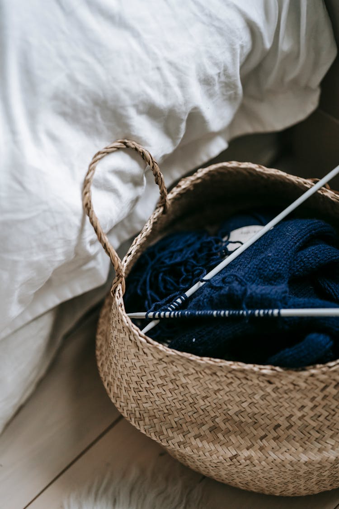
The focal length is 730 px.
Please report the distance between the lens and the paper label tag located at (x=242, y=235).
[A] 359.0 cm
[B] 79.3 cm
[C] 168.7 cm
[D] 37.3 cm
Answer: [B]
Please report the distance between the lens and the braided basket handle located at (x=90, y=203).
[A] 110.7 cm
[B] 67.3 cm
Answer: [B]
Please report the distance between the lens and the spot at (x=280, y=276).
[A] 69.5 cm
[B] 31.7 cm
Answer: [A]
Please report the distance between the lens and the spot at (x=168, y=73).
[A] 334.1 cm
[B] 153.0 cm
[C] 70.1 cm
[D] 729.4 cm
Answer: [C]
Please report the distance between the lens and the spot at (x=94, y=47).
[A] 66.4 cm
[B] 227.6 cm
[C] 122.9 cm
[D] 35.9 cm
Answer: [A]
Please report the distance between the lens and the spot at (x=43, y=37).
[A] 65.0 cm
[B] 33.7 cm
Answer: [A]
